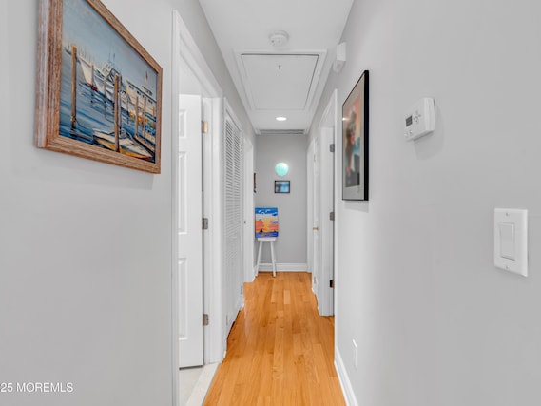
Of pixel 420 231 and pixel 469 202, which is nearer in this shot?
pixel 469 202

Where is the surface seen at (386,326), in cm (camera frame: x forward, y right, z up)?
(128, 48, -50)

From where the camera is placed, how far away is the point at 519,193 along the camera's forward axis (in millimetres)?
556

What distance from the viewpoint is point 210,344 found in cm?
245

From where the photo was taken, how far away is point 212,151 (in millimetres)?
2433

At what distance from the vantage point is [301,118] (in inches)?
178

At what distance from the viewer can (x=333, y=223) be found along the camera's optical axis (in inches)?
135

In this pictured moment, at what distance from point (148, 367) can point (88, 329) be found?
1.53ft

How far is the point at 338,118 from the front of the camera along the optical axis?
2460mm

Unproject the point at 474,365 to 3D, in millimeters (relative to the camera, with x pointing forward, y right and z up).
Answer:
(692, 456, -362)

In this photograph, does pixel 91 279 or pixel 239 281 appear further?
pixel 239 281

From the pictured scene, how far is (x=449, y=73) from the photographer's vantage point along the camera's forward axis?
31.1 inches

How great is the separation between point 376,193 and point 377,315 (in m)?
0.55

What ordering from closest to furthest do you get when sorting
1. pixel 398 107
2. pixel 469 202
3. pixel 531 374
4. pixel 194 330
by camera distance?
pixel 531 374, pixel 469 202, pixel 398 107, pixel 194 330

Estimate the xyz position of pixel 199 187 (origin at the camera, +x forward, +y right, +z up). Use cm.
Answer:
(235, -52, 11)

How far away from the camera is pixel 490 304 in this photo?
639 mm

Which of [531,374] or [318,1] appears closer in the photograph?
[531,374]

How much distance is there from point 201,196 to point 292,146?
349cm

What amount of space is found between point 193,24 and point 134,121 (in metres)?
1.04

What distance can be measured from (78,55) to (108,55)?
15 centimetres

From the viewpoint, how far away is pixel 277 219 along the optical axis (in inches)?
214

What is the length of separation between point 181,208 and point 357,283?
4.36 feet

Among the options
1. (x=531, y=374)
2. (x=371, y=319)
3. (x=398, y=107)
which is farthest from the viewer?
(x=371, y=319)
